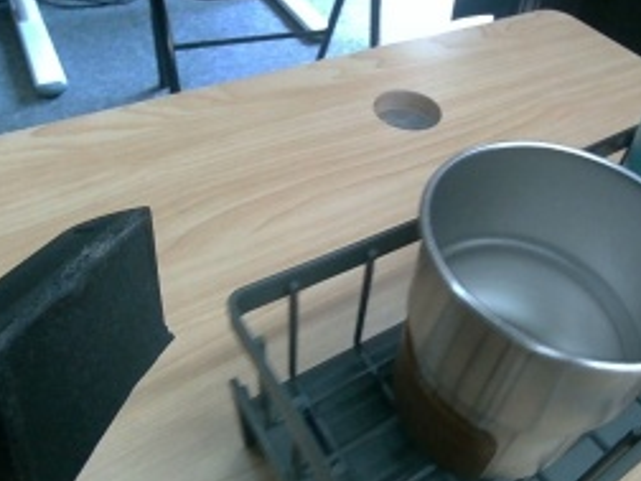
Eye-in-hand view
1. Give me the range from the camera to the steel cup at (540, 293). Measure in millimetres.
roughly 180 millimetres
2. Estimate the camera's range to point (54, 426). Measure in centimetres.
roughly 7.0 centimetres
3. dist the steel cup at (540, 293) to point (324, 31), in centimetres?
roughly 133.6 centimetres
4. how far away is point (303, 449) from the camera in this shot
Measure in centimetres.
roughly 13.1 centimetres
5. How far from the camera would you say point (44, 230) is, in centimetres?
roughly 30.4 centimetres
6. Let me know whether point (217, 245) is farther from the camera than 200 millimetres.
yes
